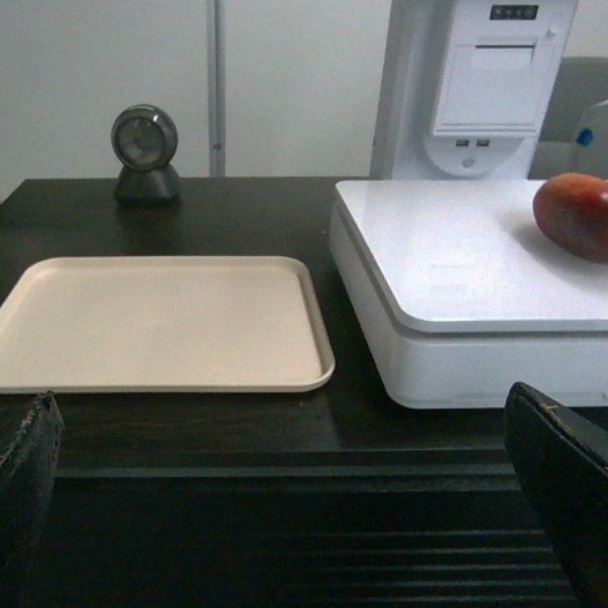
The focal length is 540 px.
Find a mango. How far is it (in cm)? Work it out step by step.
Pixel: (592, 219)
Edges: (582, 257), (605, 180)
Apparent span = √((605 − 582)² + (257 − 180)²) = 80 px
Actual span ≈ 6.4 cm
Depth = focal length × actual span / apparent span = 540 × 6.4 / 80 = 43.2 cm
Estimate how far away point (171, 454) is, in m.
0.379
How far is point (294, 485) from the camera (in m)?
0.380
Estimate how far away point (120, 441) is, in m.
0.388
